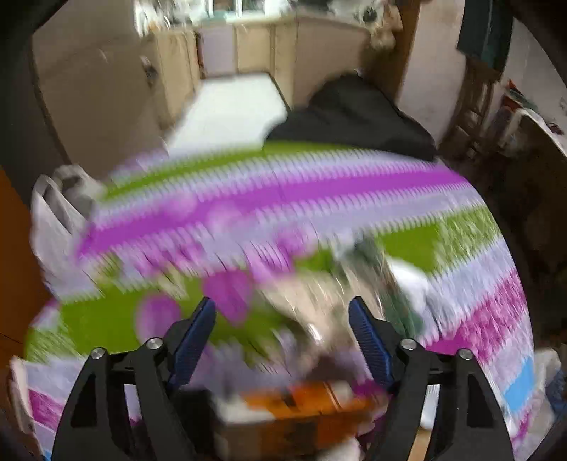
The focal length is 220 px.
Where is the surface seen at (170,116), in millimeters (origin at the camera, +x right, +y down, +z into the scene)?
(-758, -849, 1156)

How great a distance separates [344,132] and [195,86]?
5.897 feet

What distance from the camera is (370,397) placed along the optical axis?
11.9 cm

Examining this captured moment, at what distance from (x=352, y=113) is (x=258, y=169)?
865 millimetres

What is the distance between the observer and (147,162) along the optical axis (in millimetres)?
255

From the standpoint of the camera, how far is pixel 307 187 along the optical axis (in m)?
0.227

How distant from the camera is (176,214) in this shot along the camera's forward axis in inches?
7.95

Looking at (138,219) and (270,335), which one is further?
(138,219)

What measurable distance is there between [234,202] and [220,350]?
0.139 meters

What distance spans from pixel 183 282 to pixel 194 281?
0.40 inches

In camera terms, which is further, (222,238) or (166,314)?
(222,238)

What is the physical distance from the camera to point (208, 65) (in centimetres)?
186.0

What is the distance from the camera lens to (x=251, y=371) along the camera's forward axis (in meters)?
0.130

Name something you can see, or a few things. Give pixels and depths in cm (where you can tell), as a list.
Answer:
- crinkled wrapper [319, 301]: 13.1 cm
- orange box [312, 401]: 11.9 cm
- white plastic bag [53, 220]

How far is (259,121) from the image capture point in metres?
1.355

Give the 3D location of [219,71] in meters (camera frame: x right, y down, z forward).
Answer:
(-0.775, -2.075, 1.976)

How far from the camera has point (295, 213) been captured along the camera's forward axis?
206mm

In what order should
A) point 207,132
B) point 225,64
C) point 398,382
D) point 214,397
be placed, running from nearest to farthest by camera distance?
point 398,382 → point 214,397 → point 207,132 → point 225,64
